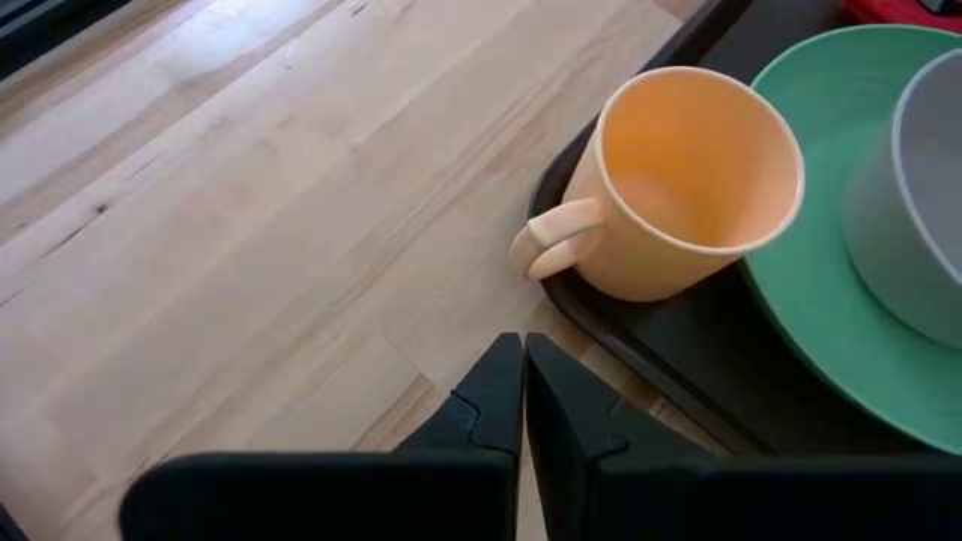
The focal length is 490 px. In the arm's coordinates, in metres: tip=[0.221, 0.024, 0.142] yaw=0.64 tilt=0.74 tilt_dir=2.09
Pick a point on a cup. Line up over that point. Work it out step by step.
Cup: pixel (692, 179)
Spot straight below the gripper: (476, 422)
Offset right in the image ≈ 0.112 m
Offset up in the image ≈ 0.121 m
Image right, in the arm's axes = (cos(yaw), sin(yaw)) = (cos(0.64), sin(0.64)) = (0.802, 0.597)
Image up, in the arm's axes = (-sin(yaw), cos(yaw)) = (-0.597, 0.802)
Move = offset right × image right + offset up × image up = 0.112 × (0.802, 0.597) + 0.121 × (-0.597, 0.802) = (0.018, 0.164) m
Goal = tip + move = (0.221, 0.024) + (0.018, 0.164) = (0.239, 0.188) m
Distance to move = √(0.018² + 0.164²) = 0.165 m
Lined up to begin with (within 0.02 m)? 0.165 ≥ 0.02, so no
